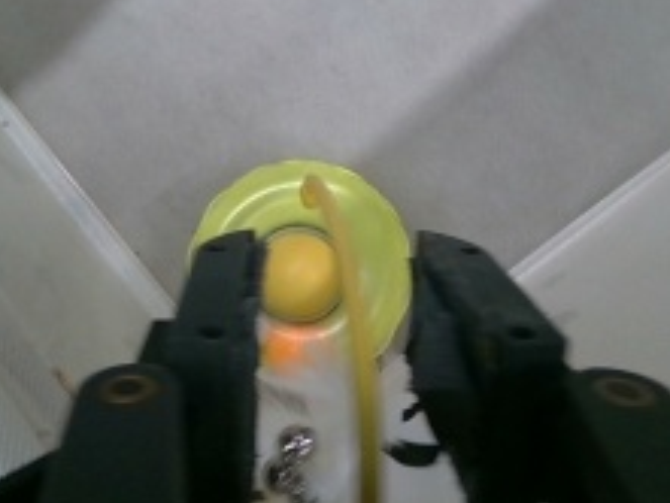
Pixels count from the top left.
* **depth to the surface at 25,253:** 194 mm
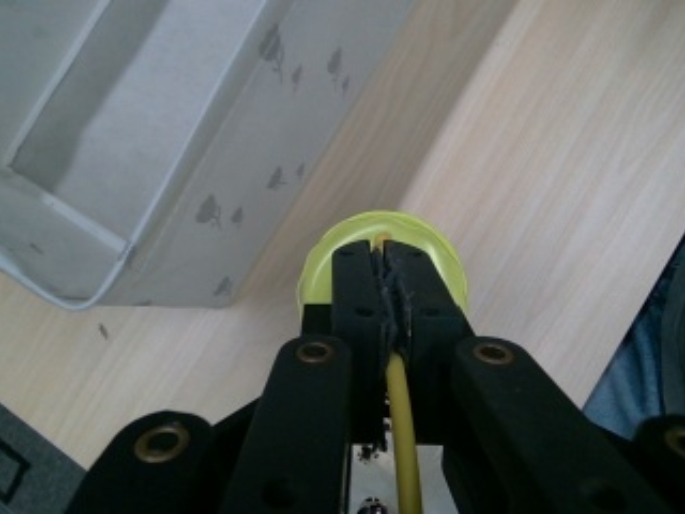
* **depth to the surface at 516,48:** 403 mm
